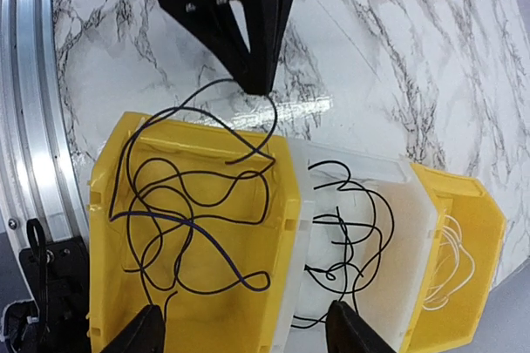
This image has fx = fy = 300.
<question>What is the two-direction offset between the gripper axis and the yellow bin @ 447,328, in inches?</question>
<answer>8.4 right, then 6.6 down</answer>
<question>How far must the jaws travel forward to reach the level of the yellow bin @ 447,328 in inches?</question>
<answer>2.9</answer>
